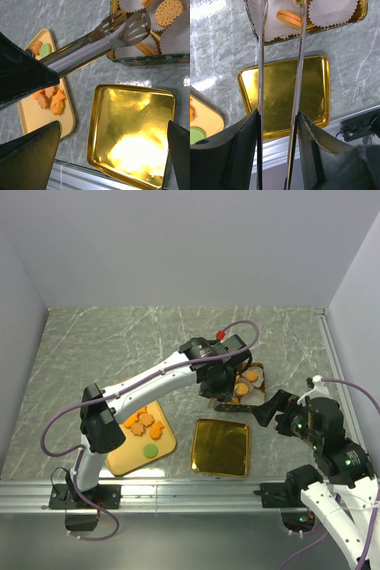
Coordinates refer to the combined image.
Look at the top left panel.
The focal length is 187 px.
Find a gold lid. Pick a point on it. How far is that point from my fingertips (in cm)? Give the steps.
Where the fingertips would meet: pixel (112, 126), depth: about 14.9 cm
Gold lid: pixel (132, 132), depth: about 35.4 cm
Forward = object depth - fingertip depth = 35.4 - 14.9 = 20.5 cm
Right of the fingertips: about 3.0 cm
Down from the fingertips: about 3.8 cm
Straight-line distance = sqrt(forward^2 + right^2 + down^2) = sqrt(20.5^2 + 3.0^2 + 3.8^2) = 21.1 cm
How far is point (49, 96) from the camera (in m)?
0.482
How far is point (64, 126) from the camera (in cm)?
46.3
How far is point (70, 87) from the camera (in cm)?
46.2
